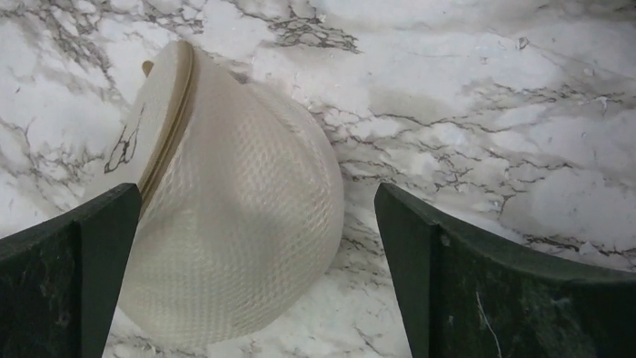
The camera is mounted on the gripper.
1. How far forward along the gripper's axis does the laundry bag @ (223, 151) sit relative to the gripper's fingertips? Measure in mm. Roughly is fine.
43
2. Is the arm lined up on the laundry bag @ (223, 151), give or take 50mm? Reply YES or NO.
YES.
